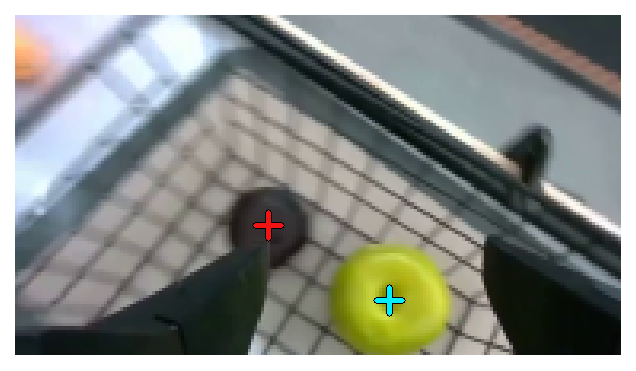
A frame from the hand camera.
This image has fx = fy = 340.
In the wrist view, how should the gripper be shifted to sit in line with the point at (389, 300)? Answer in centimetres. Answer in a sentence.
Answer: In the wrist camera view, aligning the jaws with the point at (389, 300) takes a move of 1.2 centimeters right and 7.0 centimeters down.
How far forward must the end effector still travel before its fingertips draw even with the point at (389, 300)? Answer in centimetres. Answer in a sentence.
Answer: To be level with the point at (389, 300), the gripper must still advance 7.1 centimeters.
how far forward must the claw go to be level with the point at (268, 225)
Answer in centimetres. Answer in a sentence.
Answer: Only counting the approach direction, the point at (268, 225) is forward of the fingertip plane by 10.6 centimeters.
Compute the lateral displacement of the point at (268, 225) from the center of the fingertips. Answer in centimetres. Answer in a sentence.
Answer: To be in line with the point at (268, 225), the fingertips should slide 6.4 centimeters left.
